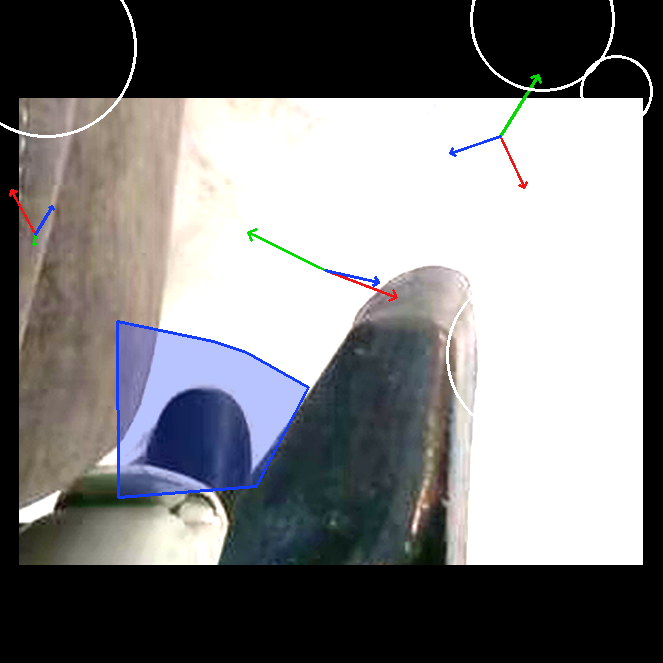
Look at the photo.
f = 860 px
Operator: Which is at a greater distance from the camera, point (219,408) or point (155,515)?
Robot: Point (219,408).
